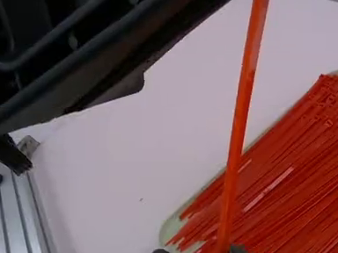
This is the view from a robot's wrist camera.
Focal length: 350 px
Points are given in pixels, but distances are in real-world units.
Any idea how far point [126, 61] is from point [90, 228]? Tell me briefly.
approx 54.6 centimeters

Any idea how far point [100, 73] is from point [292, 11]? Tell me briefly.
approx 66.4 centimeters

Any idea how far point [149, 242] is from point [201, 118]? Tell me briefly.
approx 22.5 centimeters

Can you tell how much farther the camera is from point [292, 11] than from point [126, 61]? Tell me briefly.
Just about 57.4 centimeters.

